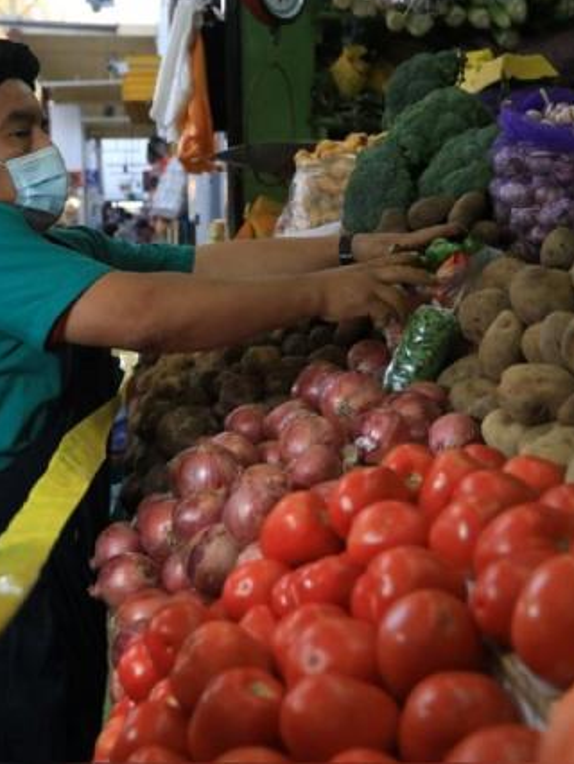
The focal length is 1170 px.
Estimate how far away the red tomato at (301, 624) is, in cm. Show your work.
Edge pixels: (274, 663), (337, 606)
Real size: about 12.5 cm
Size in the image = sqrt((337 - 274)^2 + (663 - 606)^2) = 85 px
Distance from the camera = focal length * real size / size in the image = 1170 * 12.5 / 85 = 172.1 cm
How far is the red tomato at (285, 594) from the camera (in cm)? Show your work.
Edge pixels: (282, 575), (284, 615)
Real size: about 6.7 cm
Size in the image = sqrt((284 - 282)^2 + (615 - 575)^2) = 40 px
Distance from the camera = focal length * real size / size in the image = 1170 * 6.7 / 40 = 196.0 cm
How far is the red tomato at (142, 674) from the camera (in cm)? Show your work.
Edge pixels: (151, 655), (118, 692)
Real size: about 8.5 cm
Size in the image = sqrt((151 - 118)^2 + (692 - 655)^2) = 50 px
Distance from the camera = focal length * real size / size in the image = 1170 * 8.5 / 50 = 198.9 cm
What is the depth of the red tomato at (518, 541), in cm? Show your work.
Edge pixels: (474, 548), (565, 525)
Real size: about 13.6 cm
Size in the image = sqrt((565 - 474)^2 + (548 - 525)^2) = 94 px
Distance from the camera = focal length * real size / size in the image = 1170 * 13.6 / 94 = 169.3 cm
